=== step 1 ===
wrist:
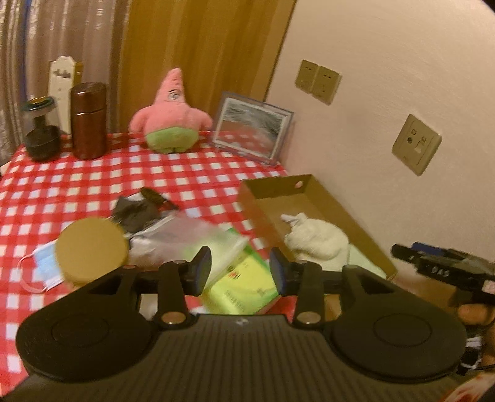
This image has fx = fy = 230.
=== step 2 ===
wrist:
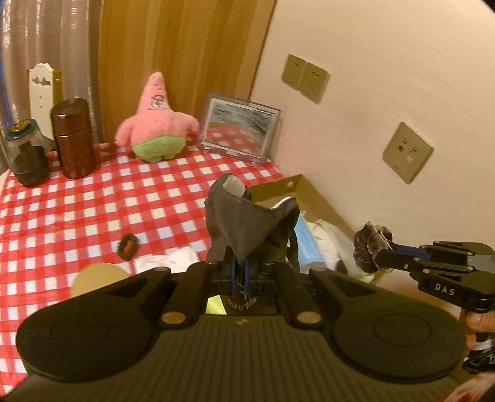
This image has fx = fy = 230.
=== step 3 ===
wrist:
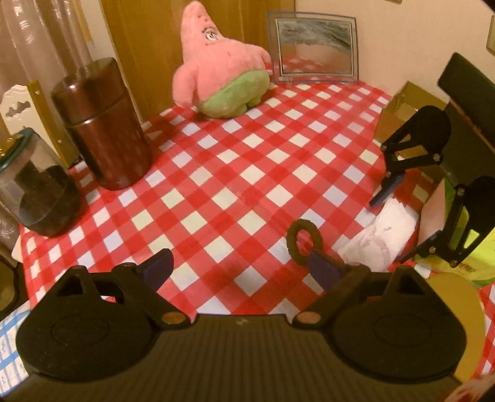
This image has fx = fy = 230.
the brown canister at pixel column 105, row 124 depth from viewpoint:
26.6 cm
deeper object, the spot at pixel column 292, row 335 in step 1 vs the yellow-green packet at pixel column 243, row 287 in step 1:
the yellow-green packet at pixel column 243, row 287 in step 1
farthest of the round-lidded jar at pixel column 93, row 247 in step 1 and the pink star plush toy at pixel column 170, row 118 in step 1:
the pink star plush toy
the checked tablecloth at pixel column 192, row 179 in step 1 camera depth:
56.0 cm
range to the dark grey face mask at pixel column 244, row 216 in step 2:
13.0 cm
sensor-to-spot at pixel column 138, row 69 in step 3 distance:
37.1 cm
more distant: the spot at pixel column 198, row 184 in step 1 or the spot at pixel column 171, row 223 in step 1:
the spot at pixel column 198, row 184 in step 1
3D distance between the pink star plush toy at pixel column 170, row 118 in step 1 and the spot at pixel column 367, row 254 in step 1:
58.1 cm
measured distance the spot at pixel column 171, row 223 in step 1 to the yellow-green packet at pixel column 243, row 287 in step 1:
15.0 cm
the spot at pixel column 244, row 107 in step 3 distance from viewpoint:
41.5 cm
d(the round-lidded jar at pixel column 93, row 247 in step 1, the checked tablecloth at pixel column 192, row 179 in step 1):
36.3 cm
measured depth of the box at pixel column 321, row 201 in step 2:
55.5 cm
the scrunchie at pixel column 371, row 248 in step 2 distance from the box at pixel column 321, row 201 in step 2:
34.6 cm
